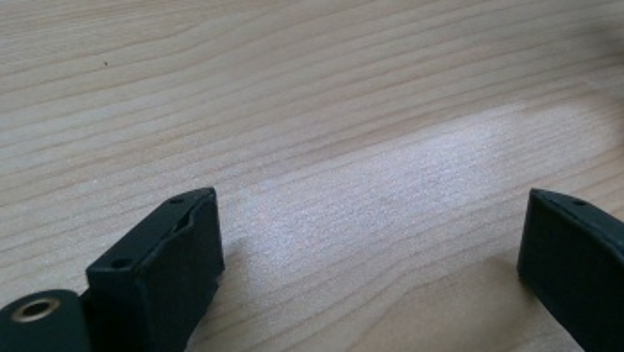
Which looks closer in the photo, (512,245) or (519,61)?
(512,245)

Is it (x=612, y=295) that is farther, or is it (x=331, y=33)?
(x=331, y=33)

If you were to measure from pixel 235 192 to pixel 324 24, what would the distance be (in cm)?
7.7

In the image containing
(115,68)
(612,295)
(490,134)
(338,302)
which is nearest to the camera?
(612,295)

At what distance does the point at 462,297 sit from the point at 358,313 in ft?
0.089

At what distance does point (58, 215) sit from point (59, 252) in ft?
0.039

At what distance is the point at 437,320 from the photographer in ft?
0.308

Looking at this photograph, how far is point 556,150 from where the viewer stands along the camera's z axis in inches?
4.60

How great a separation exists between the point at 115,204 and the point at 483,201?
4.18 inches

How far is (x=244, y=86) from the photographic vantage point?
13.5 cm

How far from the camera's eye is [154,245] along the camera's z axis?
6.7 cm

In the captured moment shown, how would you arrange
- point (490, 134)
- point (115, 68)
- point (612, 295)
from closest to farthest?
point (612, 295) → point (490, 134) → point (115, 68)

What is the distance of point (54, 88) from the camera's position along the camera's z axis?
13.7 centimetres

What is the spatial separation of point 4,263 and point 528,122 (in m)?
0.158

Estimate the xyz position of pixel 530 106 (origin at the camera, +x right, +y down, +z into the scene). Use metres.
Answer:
(0.073, -0.023, 0.126)

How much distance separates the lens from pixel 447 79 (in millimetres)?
133

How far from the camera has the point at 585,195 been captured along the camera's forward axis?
0.109 m

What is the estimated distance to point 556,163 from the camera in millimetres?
115

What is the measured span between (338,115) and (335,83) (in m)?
0.014

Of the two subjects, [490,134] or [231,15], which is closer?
[490,134]

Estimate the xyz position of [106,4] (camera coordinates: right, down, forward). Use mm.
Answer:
(-81, -68, 160)

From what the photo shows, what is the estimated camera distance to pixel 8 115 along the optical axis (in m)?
0.132

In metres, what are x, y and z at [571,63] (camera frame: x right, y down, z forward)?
(0.093, -0.041, 0.135)
